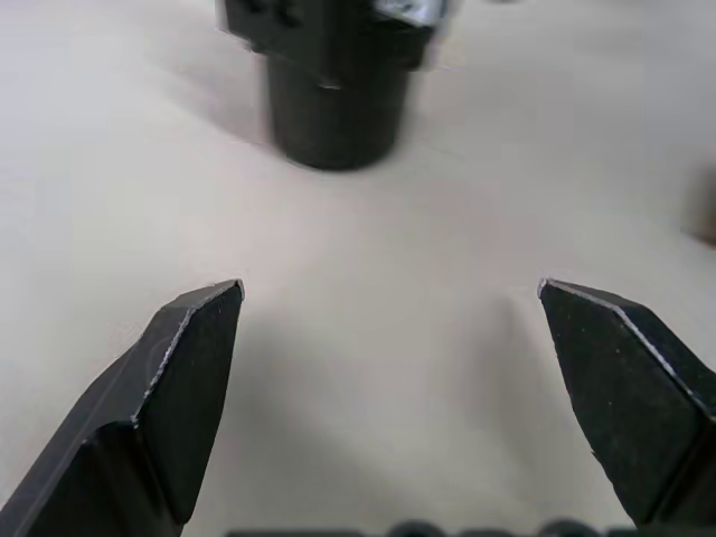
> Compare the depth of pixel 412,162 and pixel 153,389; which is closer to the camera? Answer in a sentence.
Pixel 153,389 is in front.
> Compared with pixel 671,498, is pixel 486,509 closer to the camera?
No
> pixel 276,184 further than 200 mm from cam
No
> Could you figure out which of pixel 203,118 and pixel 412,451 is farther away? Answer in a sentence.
It's pixel 203,118.
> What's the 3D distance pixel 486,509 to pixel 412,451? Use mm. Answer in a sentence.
That's roughly 19 mm.
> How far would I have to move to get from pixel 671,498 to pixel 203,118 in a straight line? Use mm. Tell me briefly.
~164 mm
